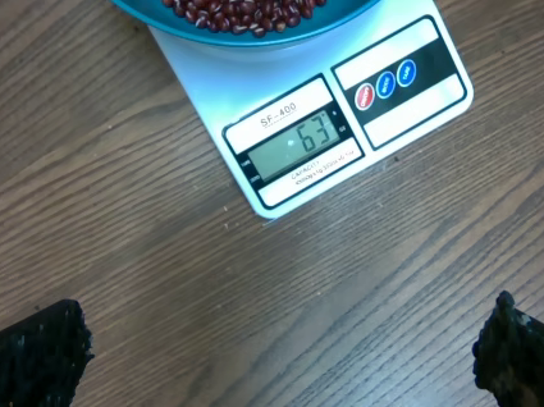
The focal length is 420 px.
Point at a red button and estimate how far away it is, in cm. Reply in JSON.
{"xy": [365, 94], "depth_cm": 24.4}
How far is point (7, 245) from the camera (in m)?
0.254
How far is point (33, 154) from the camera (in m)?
0.253
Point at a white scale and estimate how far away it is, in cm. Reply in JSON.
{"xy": [314, 105], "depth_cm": 24.1}
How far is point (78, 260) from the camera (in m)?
0.256
